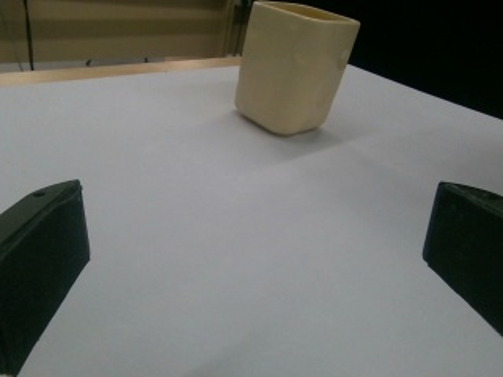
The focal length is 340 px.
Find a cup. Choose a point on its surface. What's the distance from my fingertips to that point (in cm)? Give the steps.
Where the fingertips would meet: at (250, 194), depth ~ 11.2 cm
Cup: at (299, 36), depth ~ 28.8 cm
Forward = object depth - fingertip depth = 28.8 - 11.2 = 17.6 cm
Right of the fingertips ~ 5.7 cm
Down from the fingertips ~ -13.1 cm
Total distance = sqrt(forward**2 + right**2 + down**2) = sqrt(17.6**2 + 5.7**2 + (-13.1)**2) = 22.7 cm
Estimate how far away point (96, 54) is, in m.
1.535
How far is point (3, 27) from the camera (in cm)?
127.4
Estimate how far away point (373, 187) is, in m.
0.295
